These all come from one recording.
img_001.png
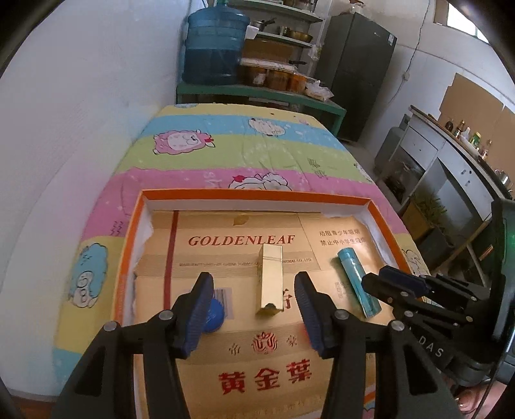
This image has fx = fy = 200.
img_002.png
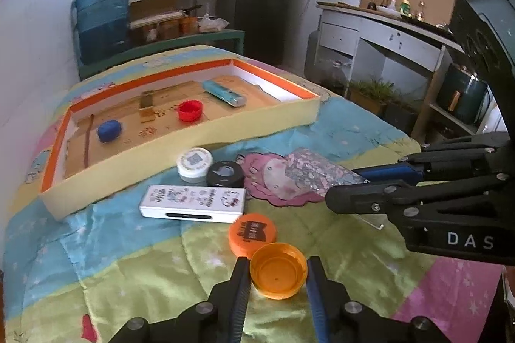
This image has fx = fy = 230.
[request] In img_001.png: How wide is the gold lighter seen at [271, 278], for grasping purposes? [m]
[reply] ~0.020 m
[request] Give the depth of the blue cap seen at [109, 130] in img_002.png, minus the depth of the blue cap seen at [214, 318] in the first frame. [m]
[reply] 0.064 m
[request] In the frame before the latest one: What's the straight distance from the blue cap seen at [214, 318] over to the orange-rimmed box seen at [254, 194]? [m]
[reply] ~0.136 m
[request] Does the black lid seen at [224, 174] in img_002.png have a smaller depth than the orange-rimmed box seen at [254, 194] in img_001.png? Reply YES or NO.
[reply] YES
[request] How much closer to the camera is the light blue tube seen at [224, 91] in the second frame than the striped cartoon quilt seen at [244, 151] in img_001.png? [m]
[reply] 0.058 m
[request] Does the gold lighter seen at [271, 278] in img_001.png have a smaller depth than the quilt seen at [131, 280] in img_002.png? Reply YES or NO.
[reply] NO
